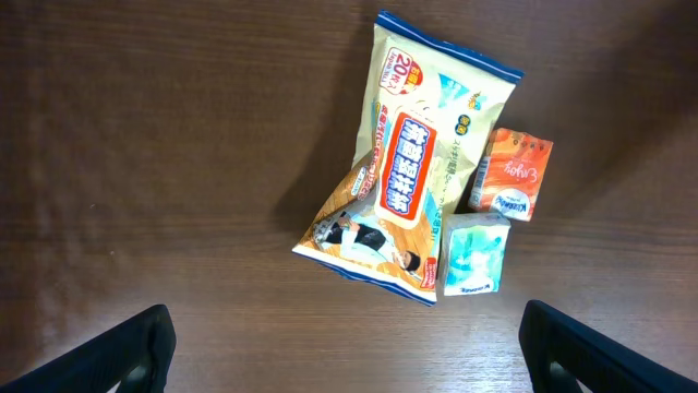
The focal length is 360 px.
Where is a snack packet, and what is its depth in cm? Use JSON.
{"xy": [440, 88], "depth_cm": 30.0}
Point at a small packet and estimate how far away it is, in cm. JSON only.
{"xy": [517, 153], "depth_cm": 31.3}
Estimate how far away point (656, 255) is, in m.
0.363
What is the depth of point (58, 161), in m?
0.309
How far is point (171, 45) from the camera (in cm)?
30.7
